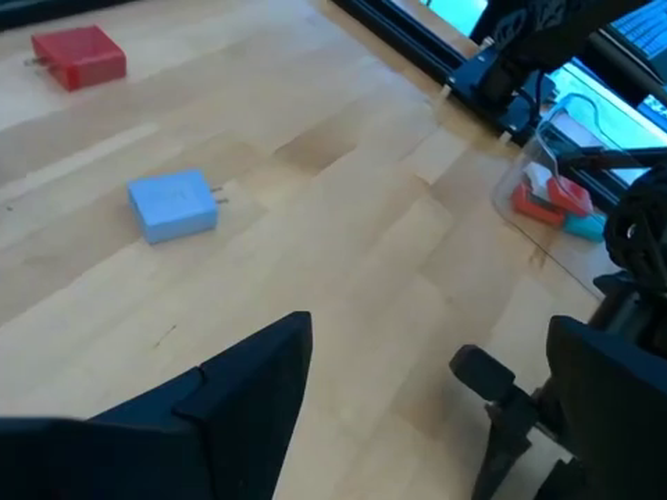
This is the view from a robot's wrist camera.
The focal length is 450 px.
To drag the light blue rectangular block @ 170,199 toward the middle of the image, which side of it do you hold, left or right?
right
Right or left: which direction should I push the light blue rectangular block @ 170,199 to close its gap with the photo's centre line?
right
